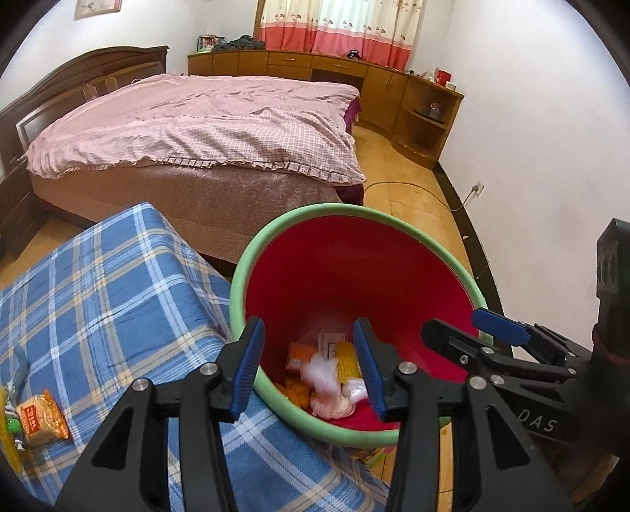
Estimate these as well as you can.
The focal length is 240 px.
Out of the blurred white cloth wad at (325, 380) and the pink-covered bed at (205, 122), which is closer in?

The blurred white cloth wad

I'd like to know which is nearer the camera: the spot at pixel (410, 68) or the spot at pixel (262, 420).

The spot at pixel (262, 420)

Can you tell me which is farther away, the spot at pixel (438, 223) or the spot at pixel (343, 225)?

The spot at pixel (438, 223)

